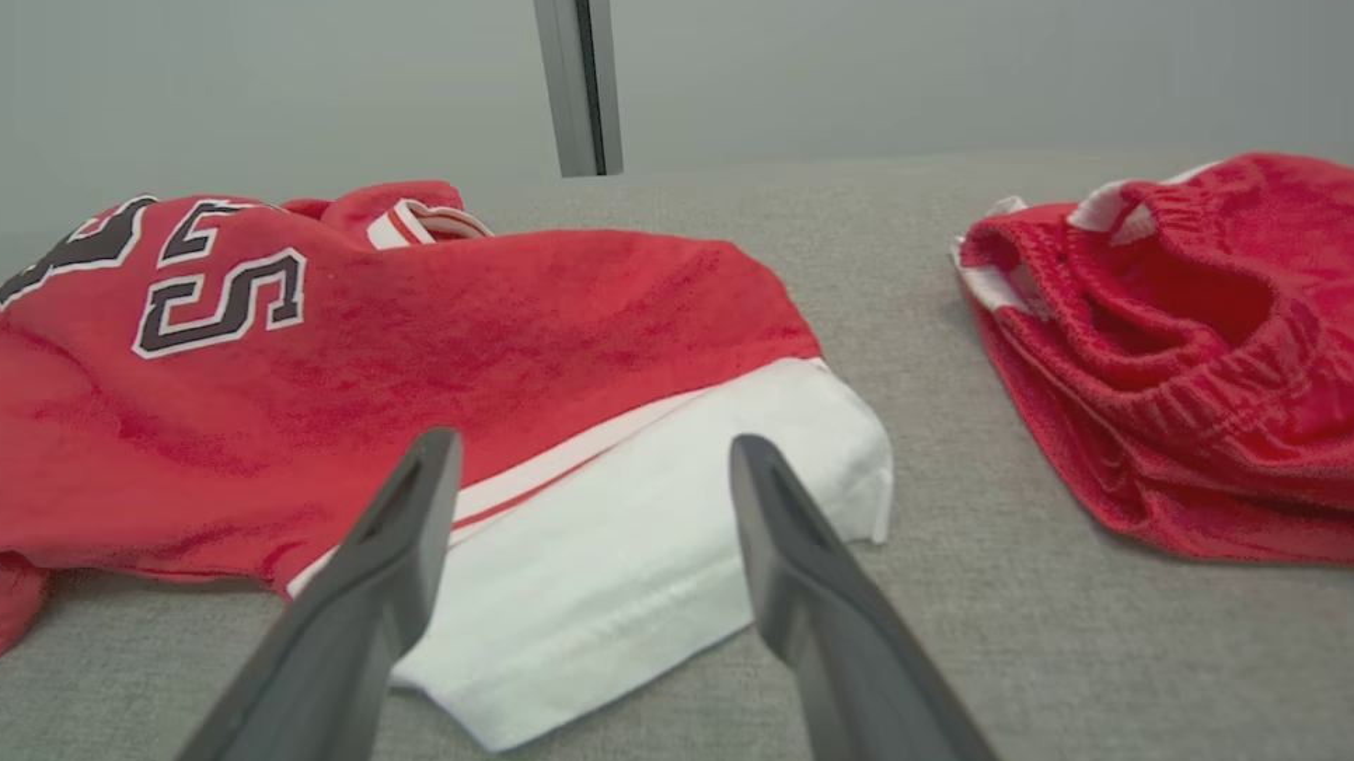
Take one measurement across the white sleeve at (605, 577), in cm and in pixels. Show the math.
Physical size ≈ 12.7 cm
Endpoints: (415, 690), (877, 417)
Size in the image = √((877 − 415)² + (690 − 417)²) = 537 px
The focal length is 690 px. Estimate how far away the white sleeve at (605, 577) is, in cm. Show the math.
Distance = focal length × physical size ÷ size in the image = 690 × 12.7 ÷ 537 = 16.3 cm
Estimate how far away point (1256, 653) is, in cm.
14.4
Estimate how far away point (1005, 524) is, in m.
0.173
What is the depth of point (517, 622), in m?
0.149
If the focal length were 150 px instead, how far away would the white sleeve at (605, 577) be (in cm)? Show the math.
Distance = focal length × physical size ÷ size in the image = 150 × 12.7 ÷ 537 = 3.5 cm
